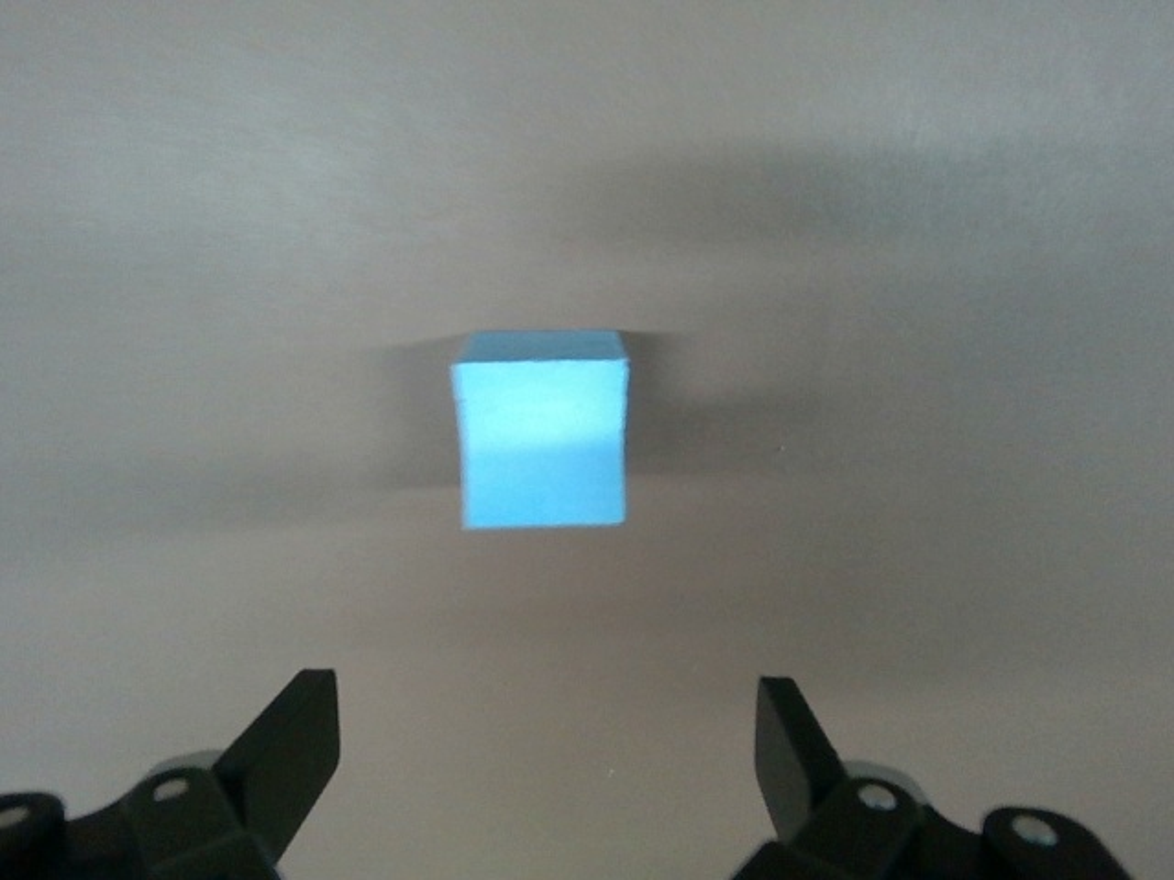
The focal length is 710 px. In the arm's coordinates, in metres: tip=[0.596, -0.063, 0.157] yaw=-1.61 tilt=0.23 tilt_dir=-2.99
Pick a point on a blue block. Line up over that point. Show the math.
Blue block: at (540, 395)
Going straight down, the gripper lands at: (552, 485)
Error right in the picture: about -0.001 m
Error up in the picture: about 0.055 m
Picture right, in the arm's axes = (cos(yaw), sin(yaw)) = (cos(-1.61), sin(-1.61)) = (-0.039, -0.999)
Picture up, in the arm's axes = (-sin(yaw), cos(yaw)) = (0.999, -0.039)
Move = error right * picture right + error up * picture up = -0.001 * (-0.039, -0.999) + 0.055 * (0.999, -0.039) = (0.055, -0.001) m
Target = tip + move = (0.596, -0.063) + (0.055, -0.001) = (0.651, -0.064) m
Length of the move = sqrt(0.055^2 + (-0.001)^2) = 0.055 m
Lined up before moving (within 0.02 m)? 0.055 >= 0.02, so no
